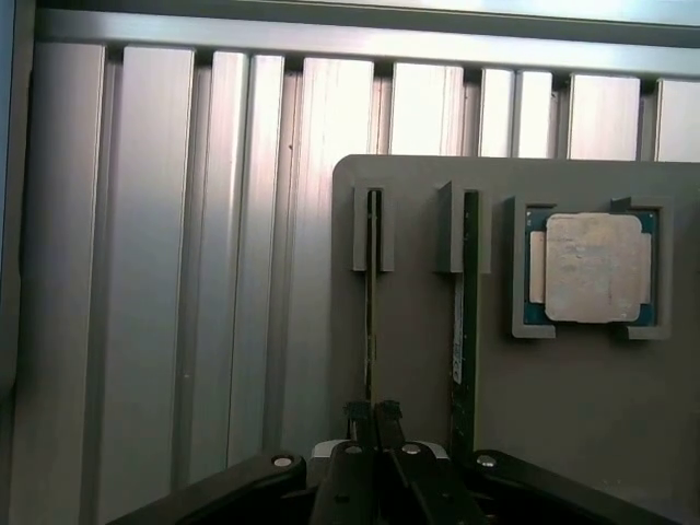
Q: what is distance of the grey holder at column 416, row 349 to the camera
A: 0.181 metres.
Q: Guess how far the ram at column 372, row 317 is from the lens.
A: 0.169 metres.
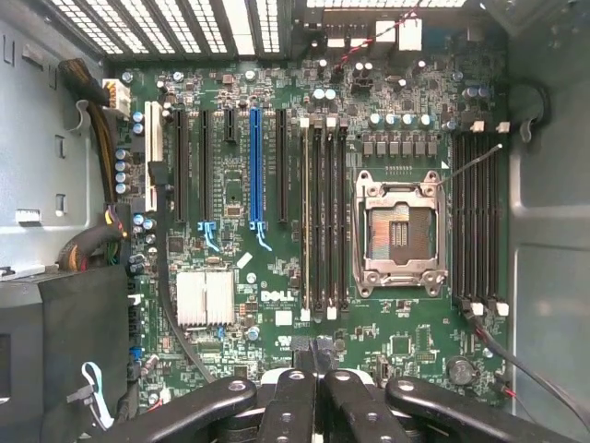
Q: what is distance of the green circuit board at column 248, row 276 to the camera
A: 0.295 metres.
Q: Guess how far the chip socket at column 402, row 231 is from the lens.
A: 0.295 metres.
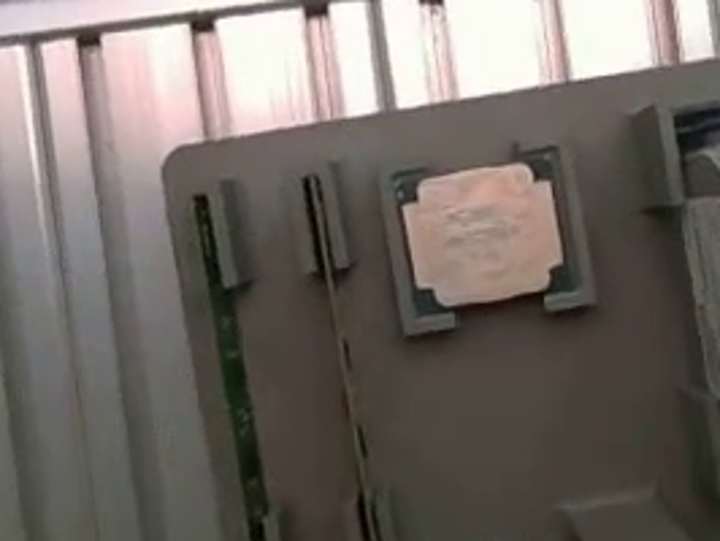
Q: what is distance of point column 304, row 274 to the camera
A: 0.362 metres.
Q: Guess how far the square silver processor at column 480, row 236 is from the lens.
A: 0.346 metres.
